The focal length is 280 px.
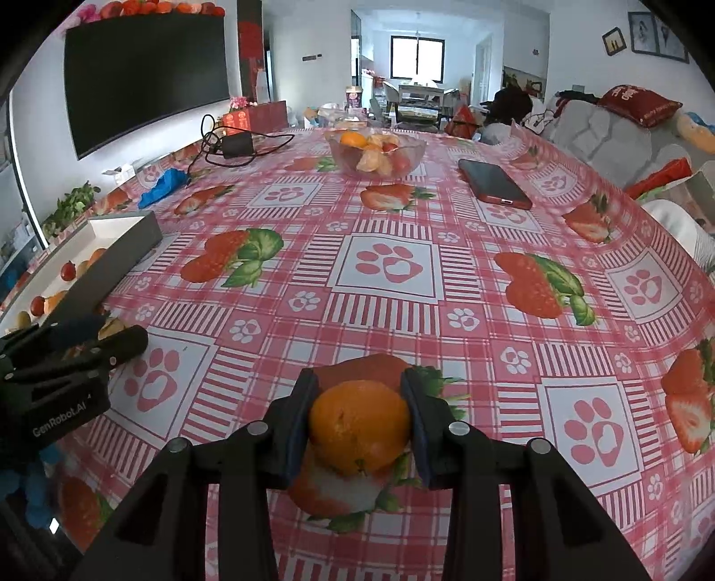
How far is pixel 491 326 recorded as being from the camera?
152 millimetres

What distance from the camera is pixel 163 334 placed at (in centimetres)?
14.8

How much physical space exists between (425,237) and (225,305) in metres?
0.164

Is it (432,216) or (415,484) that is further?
(432,216)

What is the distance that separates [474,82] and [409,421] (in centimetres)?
705.3

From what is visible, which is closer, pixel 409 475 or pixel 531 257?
pixel 409 475

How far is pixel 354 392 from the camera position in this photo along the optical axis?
0.300ft

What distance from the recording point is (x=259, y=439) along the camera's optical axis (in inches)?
2.71

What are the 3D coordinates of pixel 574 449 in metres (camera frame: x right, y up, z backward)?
(0.107, -0.073, -0.093)

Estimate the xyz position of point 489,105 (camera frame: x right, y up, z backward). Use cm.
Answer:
(126.0, 194.7, -195.1)

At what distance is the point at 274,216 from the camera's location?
0.830 feet

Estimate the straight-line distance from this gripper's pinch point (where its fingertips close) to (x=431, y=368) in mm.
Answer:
35

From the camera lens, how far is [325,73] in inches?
131.15

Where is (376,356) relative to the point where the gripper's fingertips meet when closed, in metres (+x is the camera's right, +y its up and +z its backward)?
(0.007, 0.010, -0.009)

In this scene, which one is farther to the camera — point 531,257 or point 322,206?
point 322,206

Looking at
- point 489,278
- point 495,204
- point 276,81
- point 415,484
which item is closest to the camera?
point 415,484

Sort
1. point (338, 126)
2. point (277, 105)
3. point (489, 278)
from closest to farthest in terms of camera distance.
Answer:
point (489, 278), point (338, 126), point (277, 105)

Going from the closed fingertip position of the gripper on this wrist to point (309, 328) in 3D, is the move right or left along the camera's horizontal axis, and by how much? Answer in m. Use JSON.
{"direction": "left", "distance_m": 0.029}

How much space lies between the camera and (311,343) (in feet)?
0.474

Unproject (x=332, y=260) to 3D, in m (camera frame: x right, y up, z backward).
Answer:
(-0.020, 0.032, -0.197)

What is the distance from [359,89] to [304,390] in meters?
1.301

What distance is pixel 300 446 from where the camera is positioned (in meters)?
0.080

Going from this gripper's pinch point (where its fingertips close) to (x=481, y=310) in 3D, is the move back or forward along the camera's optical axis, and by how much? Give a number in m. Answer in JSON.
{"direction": "forward", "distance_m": 0.032}

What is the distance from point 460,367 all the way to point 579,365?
0.274 ft

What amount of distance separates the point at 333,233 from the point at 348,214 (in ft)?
0.123

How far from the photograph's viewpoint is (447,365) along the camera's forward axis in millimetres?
135
